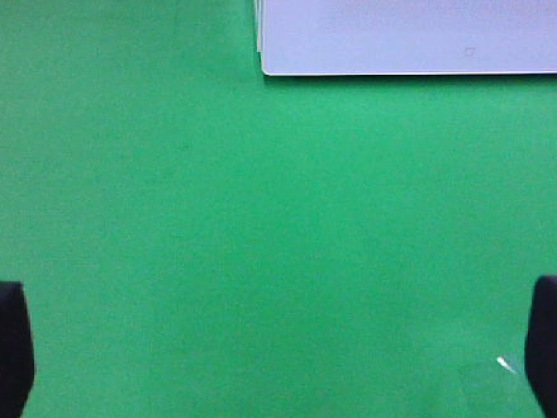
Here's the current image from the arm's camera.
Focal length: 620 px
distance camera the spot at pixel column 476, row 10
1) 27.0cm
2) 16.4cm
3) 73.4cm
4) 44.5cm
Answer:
4
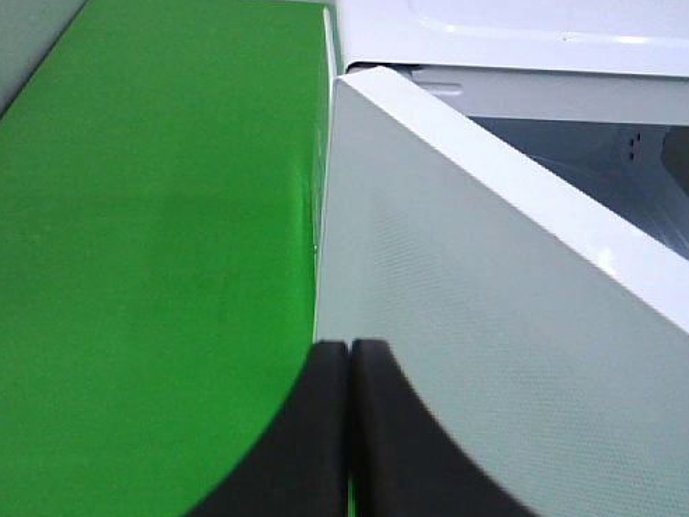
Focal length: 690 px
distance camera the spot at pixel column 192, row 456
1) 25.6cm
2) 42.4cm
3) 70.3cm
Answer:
2
